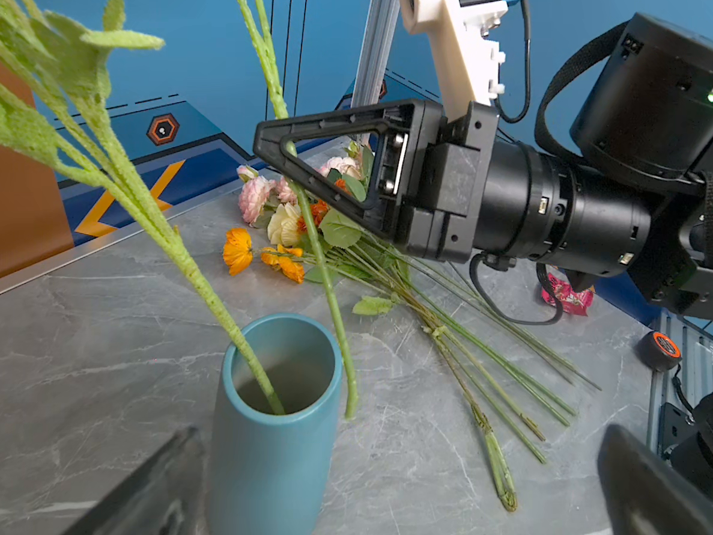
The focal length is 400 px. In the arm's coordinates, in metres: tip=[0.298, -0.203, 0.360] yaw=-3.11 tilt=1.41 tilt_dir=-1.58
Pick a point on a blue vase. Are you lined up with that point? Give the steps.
Blue vase: at (268, 452)
Spot straight below the gripper: below the image
Offset right in the image ≈ -0.037 m
Offset up in the image ≈ 0.070 m
Image right, in the arm's axes = (cos(yaw), sin(yaw)) = (cos(-3.11), sin(-3.11)) = (-1.000, -0.032)
Image up, in the arm's axes = (-sin(yaw), cos(yaw)) = (0.032, -1.000)
Move = offset right × image right + offset up × image up = -0.037 × (-1.000, -0.032) + 0.070 × (0.032, -1.000) = (0.039, -0.069) m
New position = tip + move = (0.298, -0.203) + (0.039, -0.069) = (0.337, -0.272) m
Length of the move = √(0.039² + (-0.069)²) = 0.079 m
Lined up (within 0.02 m)? 0.079 ≥ 0.02, so no
